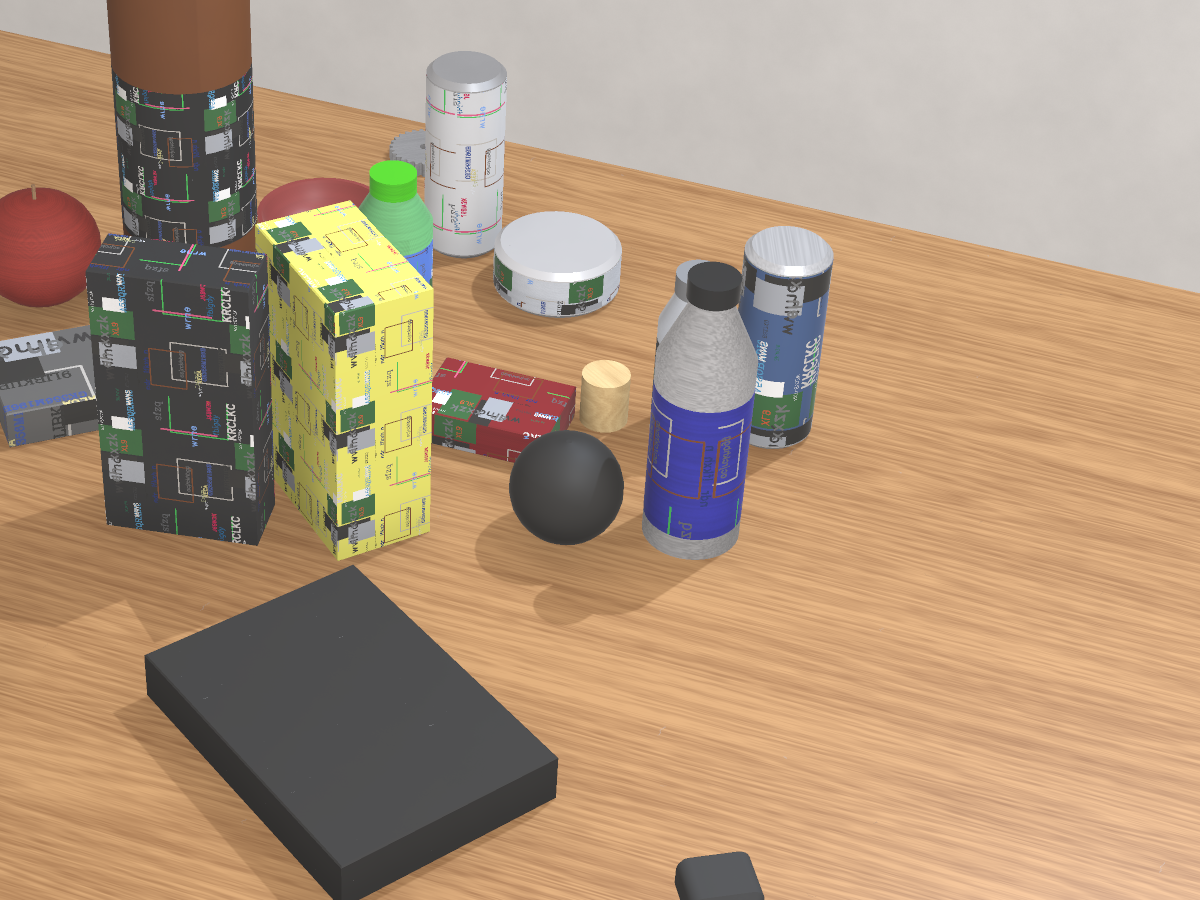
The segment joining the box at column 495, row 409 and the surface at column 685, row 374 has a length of 0.6ft.
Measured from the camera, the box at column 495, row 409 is 4.9ft away.
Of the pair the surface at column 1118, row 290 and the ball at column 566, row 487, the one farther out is the surface at column 1118, row 290.
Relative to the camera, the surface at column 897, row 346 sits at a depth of 5.3ft.
